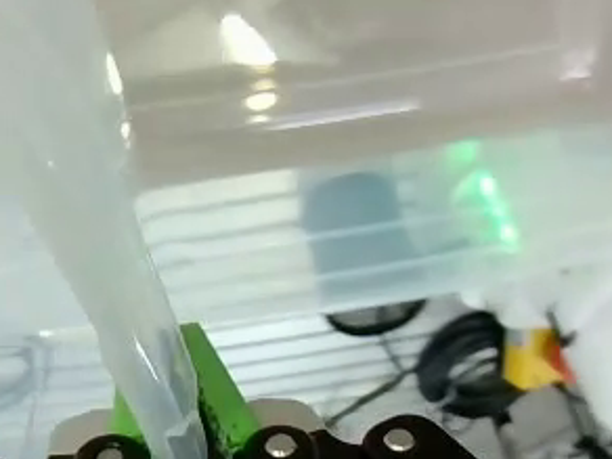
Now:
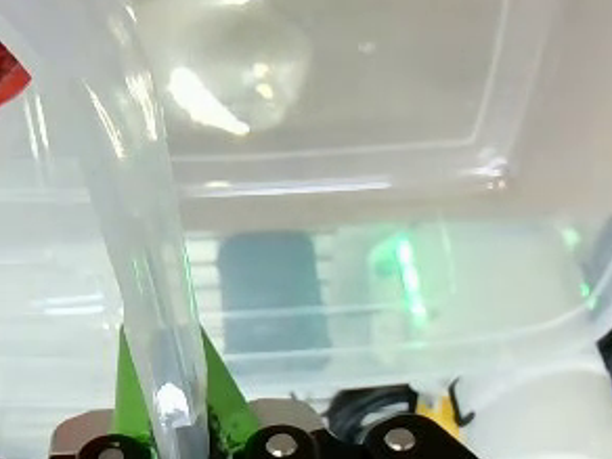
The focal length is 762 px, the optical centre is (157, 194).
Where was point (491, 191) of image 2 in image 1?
[578, 94]
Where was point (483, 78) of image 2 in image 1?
out of view
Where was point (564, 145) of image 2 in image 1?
out of view
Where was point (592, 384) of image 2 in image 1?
out of view
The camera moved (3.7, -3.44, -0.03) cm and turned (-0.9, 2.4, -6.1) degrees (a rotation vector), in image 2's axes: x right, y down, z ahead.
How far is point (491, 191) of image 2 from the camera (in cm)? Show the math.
Match in image 1: (578, 94)
Lens distortion: too large to triangulate
Estimated depth: about 37.1 cm
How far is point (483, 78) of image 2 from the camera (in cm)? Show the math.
Match in image 1: out of view, so can't triangulate
Estimated depth: about 32.6 cm
